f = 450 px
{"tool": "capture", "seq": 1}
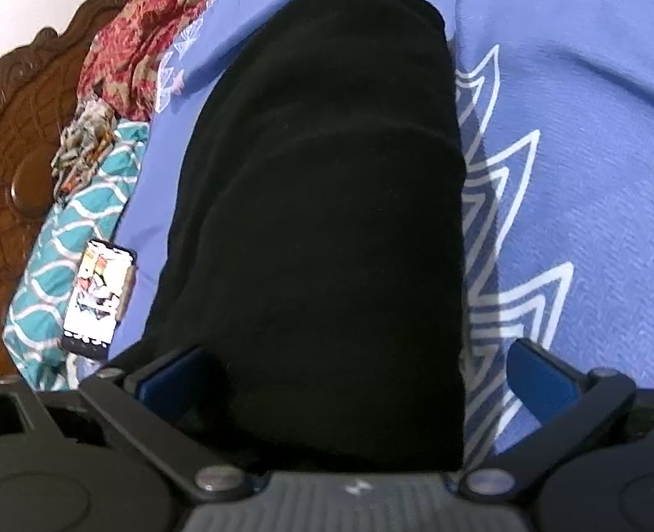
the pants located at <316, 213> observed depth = 13.6 cm
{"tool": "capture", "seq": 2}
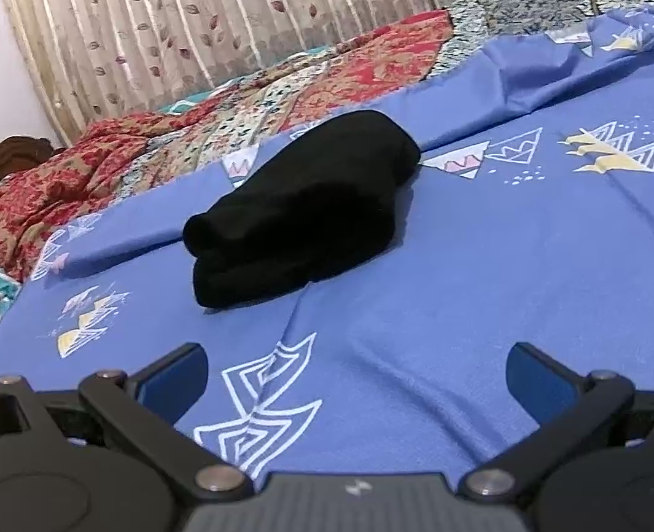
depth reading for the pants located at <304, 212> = 34.8 cm
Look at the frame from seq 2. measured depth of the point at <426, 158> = 51.2 cm
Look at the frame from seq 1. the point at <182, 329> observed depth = 14.4 cm
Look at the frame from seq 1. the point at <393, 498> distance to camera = 5.5 cm
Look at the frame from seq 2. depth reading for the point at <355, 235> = 34.9 cm
